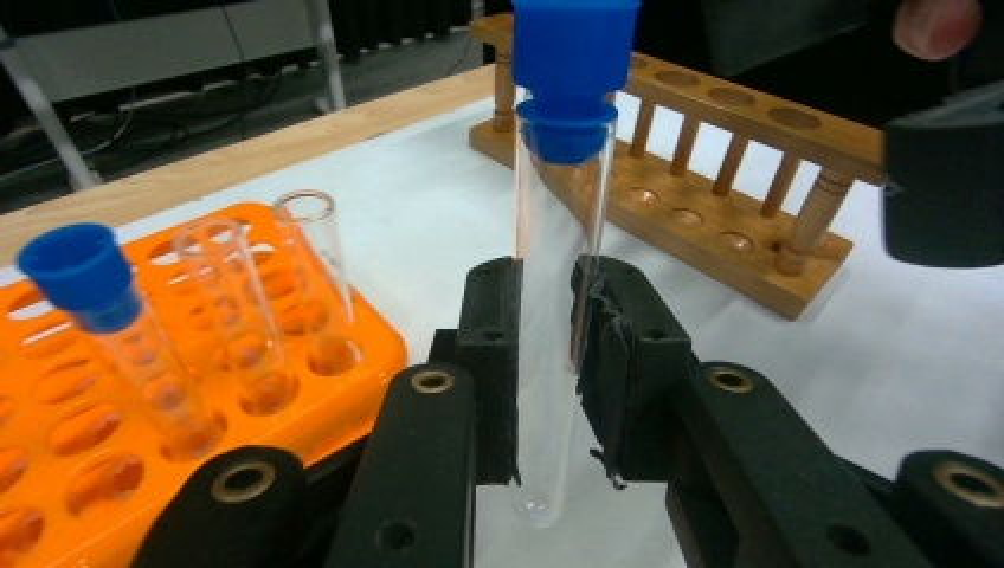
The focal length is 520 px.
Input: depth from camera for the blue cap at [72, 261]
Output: 10.1 centimetres.
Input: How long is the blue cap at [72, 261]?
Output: 2.2 centimetres.
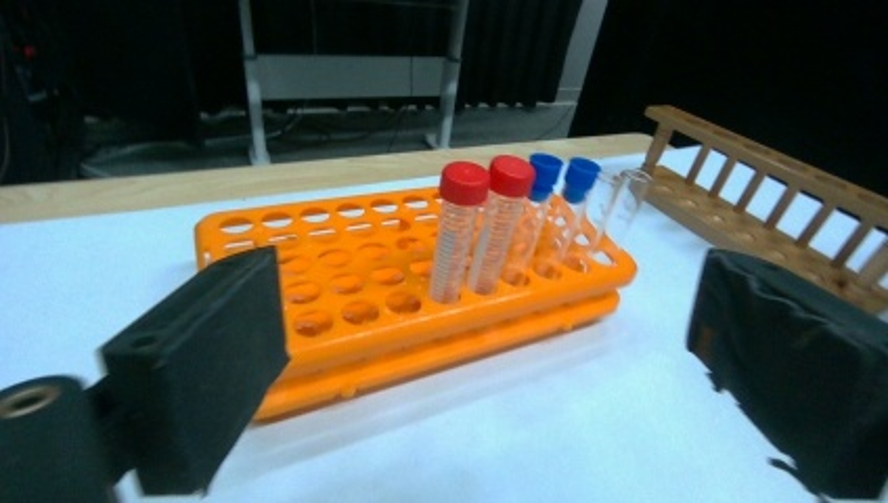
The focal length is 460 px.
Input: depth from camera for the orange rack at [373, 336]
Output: 21.1 centimetres.
